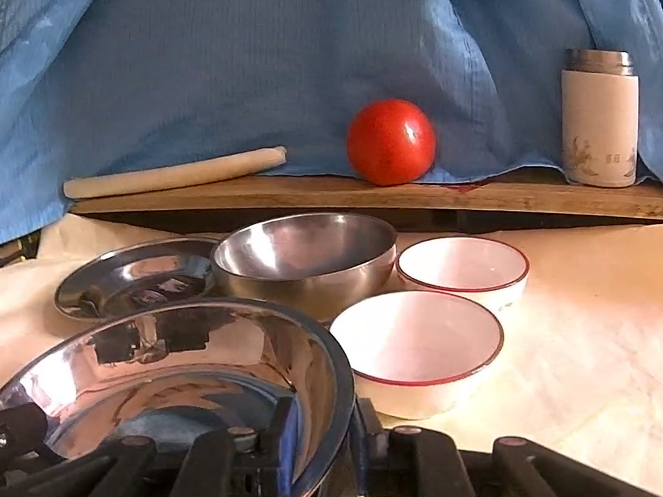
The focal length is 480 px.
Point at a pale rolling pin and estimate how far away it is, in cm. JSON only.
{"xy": [179, 176], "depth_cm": 43.8}
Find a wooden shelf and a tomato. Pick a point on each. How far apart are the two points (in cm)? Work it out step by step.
Wooden shelf: pixel (511, 196), depth ≈ 33.5 cm
Tomato: pixel (391, 142), depth ≈ 35.2 cm
Difference in the image plane ≈ 9.8 cm
Depth difference = 35.2 - 33.5 = 1.7 cm
Distance = √(difference in the image plane² + depth difference²) = √(9.8² + 1.7²) = 9.9 cm
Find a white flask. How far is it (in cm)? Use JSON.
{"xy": [600, 121], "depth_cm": 31.2}
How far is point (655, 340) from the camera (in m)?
0.255
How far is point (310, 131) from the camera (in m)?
0.440
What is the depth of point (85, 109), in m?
0.433
